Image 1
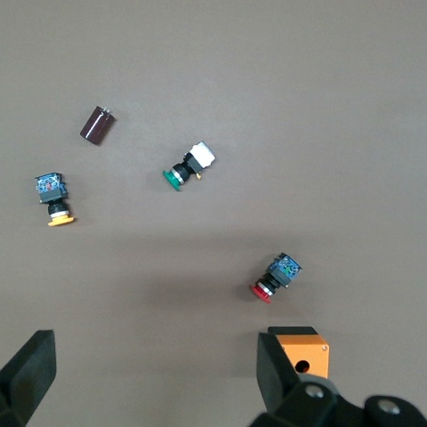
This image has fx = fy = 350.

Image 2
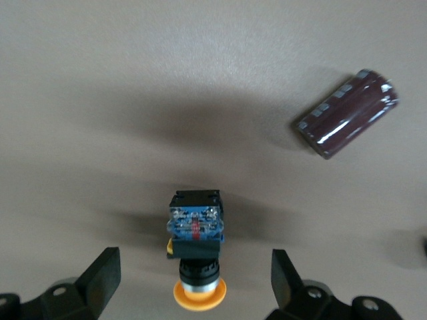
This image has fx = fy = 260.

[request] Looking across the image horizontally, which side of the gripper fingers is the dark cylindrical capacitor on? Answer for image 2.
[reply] right
